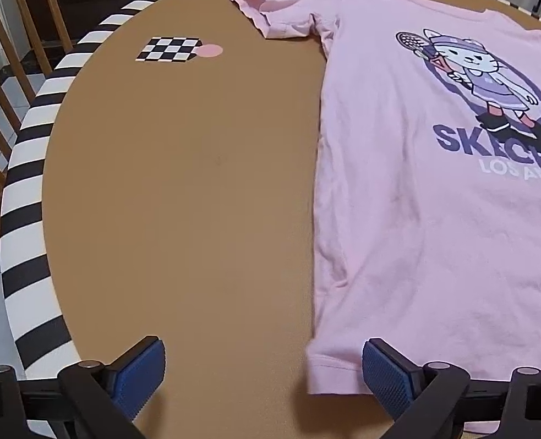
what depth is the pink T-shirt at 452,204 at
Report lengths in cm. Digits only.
27.0

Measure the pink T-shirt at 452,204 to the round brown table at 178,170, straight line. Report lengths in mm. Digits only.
195

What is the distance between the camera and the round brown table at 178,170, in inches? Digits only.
11.4

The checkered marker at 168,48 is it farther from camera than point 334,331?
Yes

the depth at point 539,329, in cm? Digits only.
21.1

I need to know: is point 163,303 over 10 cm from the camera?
Yes

